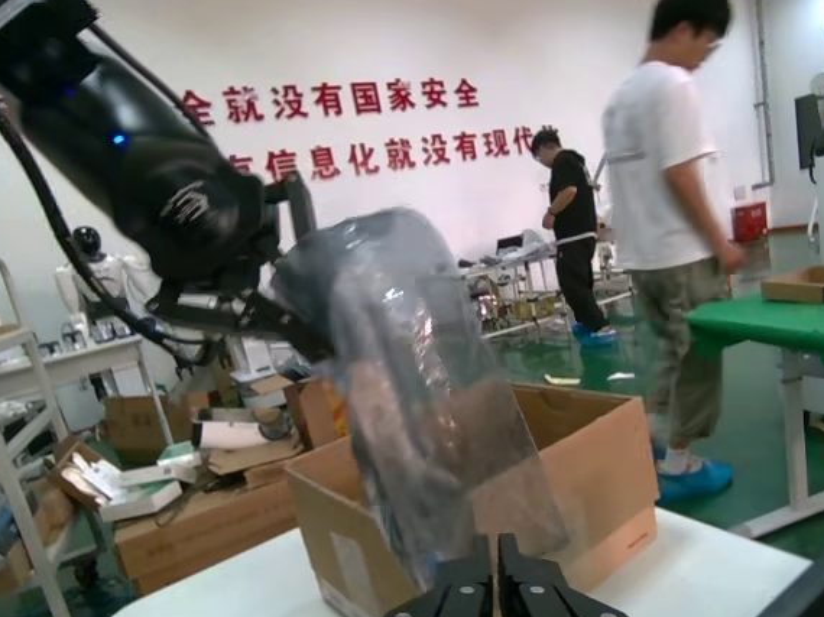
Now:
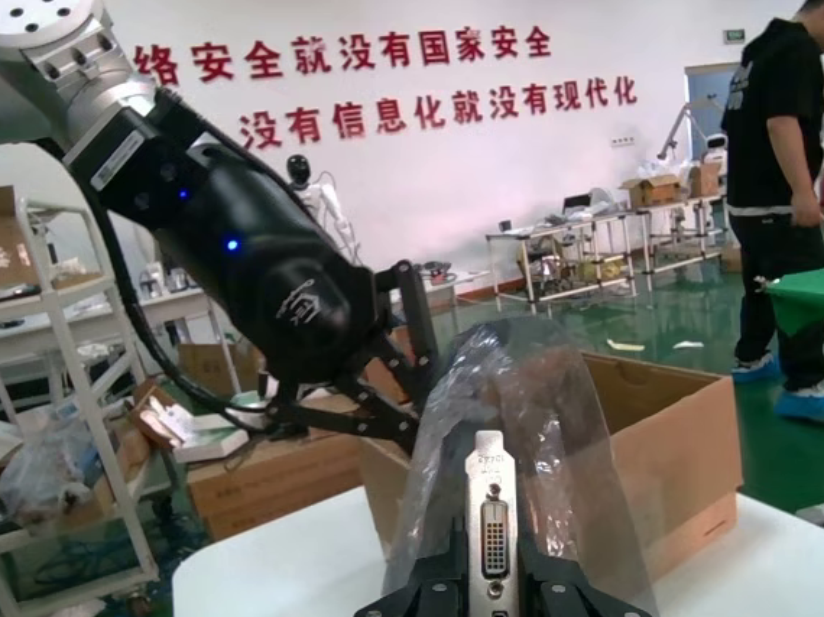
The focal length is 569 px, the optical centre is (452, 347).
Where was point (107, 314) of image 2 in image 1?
[25, 368]
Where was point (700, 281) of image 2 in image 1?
[631, 315]
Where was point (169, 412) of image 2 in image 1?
[95, 468]
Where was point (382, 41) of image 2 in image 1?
[314, 91]
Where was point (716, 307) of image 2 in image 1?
[646, 339]
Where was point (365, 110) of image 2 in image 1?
[298, 157]
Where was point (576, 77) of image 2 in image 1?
[503, 125]
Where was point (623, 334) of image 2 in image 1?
[560, 369]
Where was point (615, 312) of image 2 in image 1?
[551, 348]
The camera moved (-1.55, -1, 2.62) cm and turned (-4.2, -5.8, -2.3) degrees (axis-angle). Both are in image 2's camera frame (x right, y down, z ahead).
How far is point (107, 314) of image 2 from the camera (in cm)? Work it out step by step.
Same point in image 1: (25, 368)
Lens distortion: small
Without the rotation = (25, 368) rotated by (4.2, 5.8, 2.3) degrees = (109, 311)
Disparity in y = 311 − 314 = -3 px, too small to triangulate
Estimated depth ≈ 254.8 cm
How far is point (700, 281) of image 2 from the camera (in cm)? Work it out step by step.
Same point in image 1: (631, 315)
Lens distortion: small
Without the rotation = (631, 315) rotated by (4.2, 5.8, 2.3) degrees = (700, 280)
Disparity in y = 280 − 281 = -1 px, too small to triangulate
Estimated depth ≈ 486.8 cm
